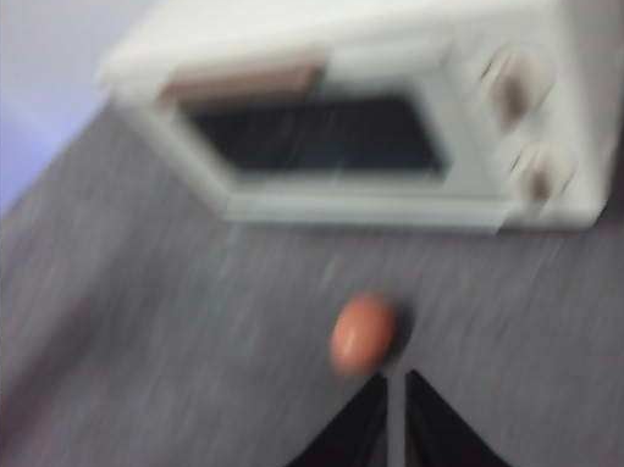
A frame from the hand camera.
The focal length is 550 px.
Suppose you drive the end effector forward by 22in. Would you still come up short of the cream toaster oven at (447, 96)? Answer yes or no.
no
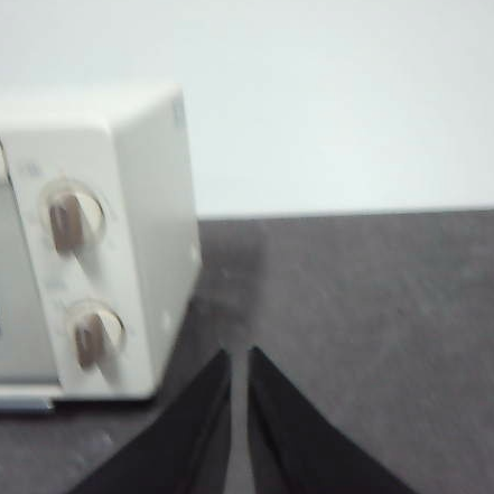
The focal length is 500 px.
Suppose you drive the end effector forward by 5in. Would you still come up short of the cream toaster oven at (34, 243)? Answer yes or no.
yes
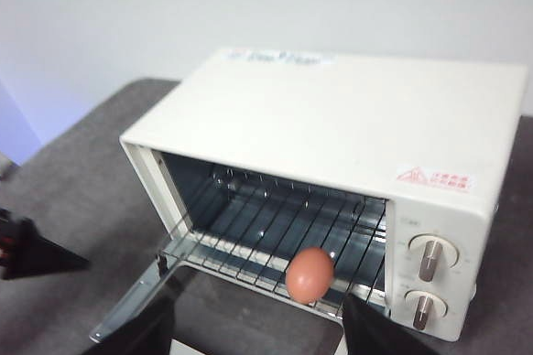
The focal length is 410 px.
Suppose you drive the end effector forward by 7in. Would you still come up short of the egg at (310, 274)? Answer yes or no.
yes
